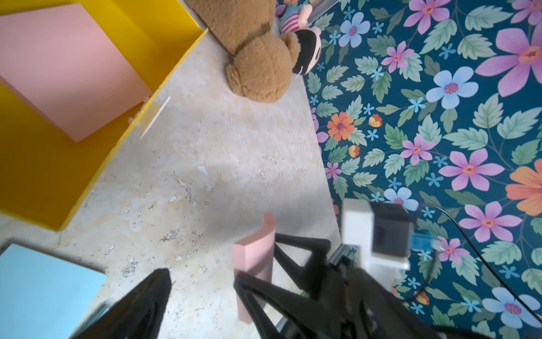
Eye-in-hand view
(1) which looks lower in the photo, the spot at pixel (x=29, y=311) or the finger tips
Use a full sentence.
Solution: The spot at pixel (x=29, y=311) is lower in the photo.
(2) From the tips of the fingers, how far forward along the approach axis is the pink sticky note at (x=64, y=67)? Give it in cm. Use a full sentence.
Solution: The forward distance from the fingertips along the gripper's pointing direction to the pink sticky note at (x=64, y=67) is 9.2 cm.
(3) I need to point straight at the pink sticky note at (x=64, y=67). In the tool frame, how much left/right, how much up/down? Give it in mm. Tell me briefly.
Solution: Go 144 mm to the left and 89 mm up.
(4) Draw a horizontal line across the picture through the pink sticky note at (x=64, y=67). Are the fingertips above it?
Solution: No.
